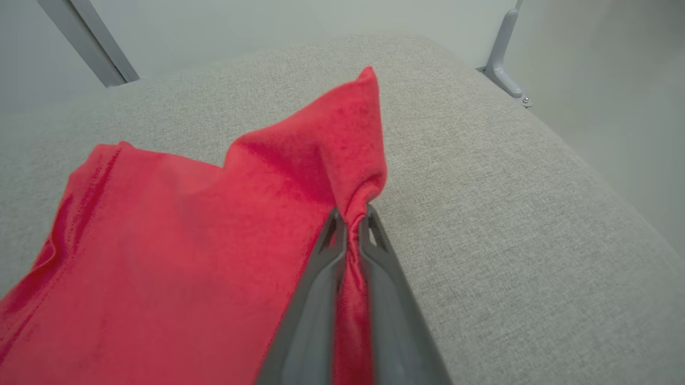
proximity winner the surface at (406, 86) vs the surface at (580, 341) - the surface at (580, 341)
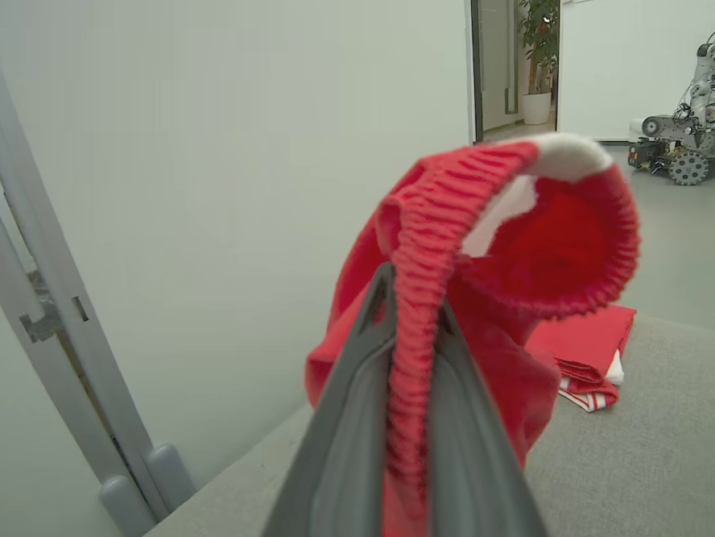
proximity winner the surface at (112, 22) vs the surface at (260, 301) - the surface at (112, 22)
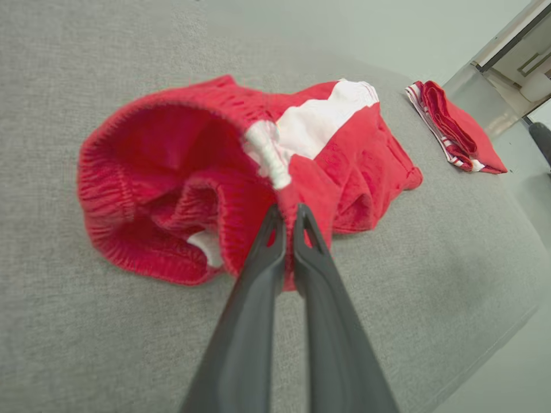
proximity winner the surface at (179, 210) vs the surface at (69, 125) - the surface at (179, 210)
